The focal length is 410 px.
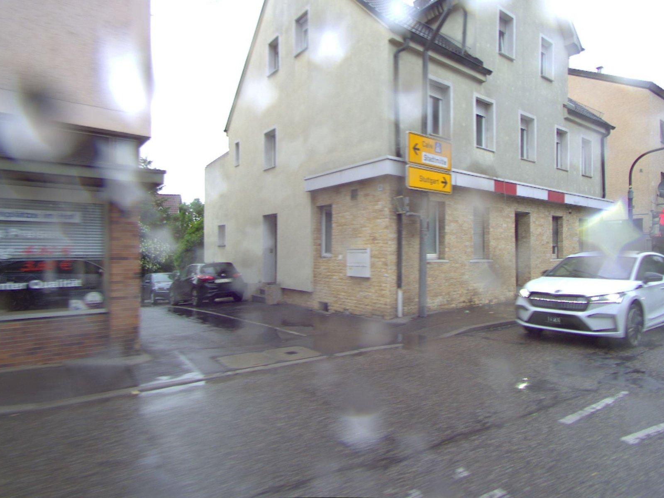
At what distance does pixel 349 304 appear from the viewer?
10.4 m

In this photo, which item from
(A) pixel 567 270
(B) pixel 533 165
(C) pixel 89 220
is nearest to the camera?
(C) pixel 89 220

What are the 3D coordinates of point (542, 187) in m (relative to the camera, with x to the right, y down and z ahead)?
(6.87, -1.94, 13.36)

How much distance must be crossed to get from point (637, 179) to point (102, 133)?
24315mm

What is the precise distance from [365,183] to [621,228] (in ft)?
61.0

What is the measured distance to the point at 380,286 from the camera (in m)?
9.59

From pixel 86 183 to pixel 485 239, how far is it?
400 inches

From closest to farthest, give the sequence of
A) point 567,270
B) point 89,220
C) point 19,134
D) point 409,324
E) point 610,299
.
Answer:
point 89,220, point 19,134, point 610,299, point 567,270, point 409,324

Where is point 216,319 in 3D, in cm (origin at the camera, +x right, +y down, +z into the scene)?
(-402, 236, 1416)

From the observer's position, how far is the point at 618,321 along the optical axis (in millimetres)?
7036

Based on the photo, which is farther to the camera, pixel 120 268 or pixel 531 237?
pixel 531 237

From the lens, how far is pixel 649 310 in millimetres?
7639

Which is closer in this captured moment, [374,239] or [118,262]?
[118,262]

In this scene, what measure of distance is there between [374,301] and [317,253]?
107 inches

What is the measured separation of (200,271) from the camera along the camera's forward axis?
46.3ft

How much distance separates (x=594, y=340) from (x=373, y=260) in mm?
4620

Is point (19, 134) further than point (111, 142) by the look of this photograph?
Yes

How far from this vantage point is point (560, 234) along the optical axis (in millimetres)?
14809

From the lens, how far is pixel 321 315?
11615mm

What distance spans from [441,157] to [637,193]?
17.4m

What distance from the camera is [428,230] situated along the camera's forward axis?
11.0m

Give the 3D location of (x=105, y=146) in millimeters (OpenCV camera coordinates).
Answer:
(-3856, -1674, 6956)

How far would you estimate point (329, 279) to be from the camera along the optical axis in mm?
11204
